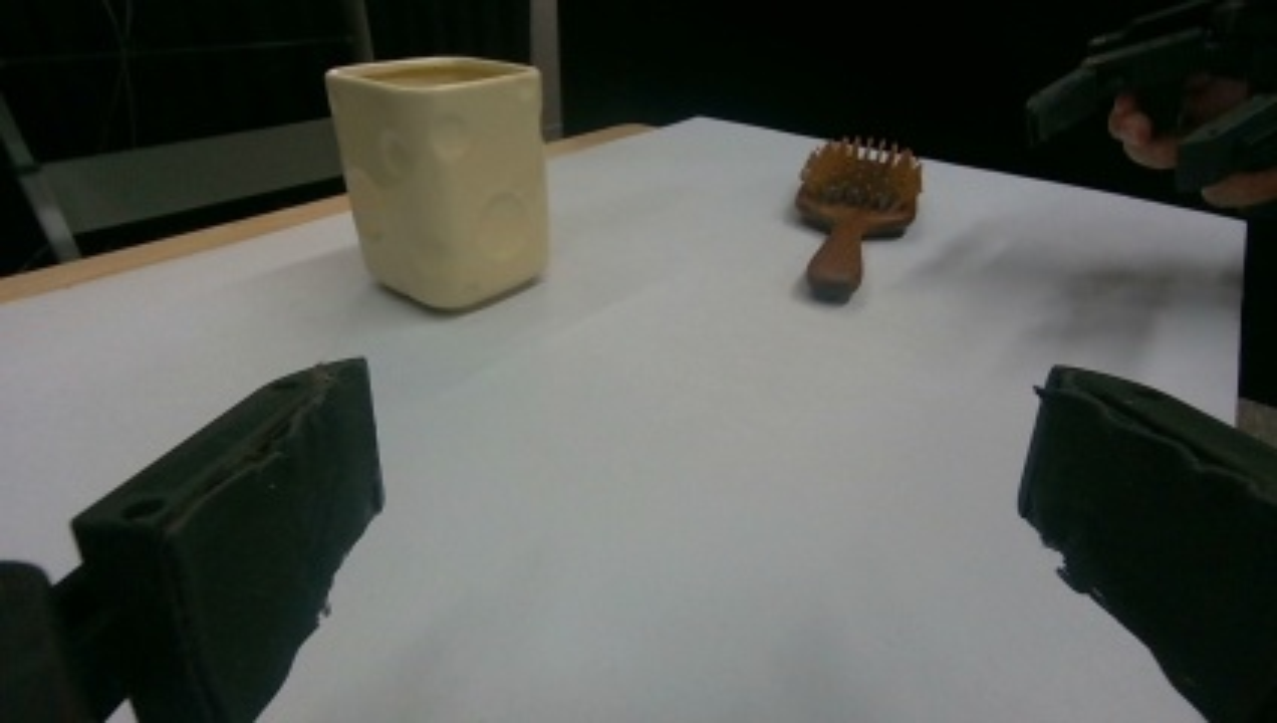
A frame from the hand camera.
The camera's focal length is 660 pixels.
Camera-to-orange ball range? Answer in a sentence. I can't spot any orange ball.
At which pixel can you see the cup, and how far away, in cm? column 441, row 176, 29.4 centimeters
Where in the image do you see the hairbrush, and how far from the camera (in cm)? column 850, row 203, 44.2 centimeters
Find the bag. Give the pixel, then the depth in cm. No bag in view, so I can't say.
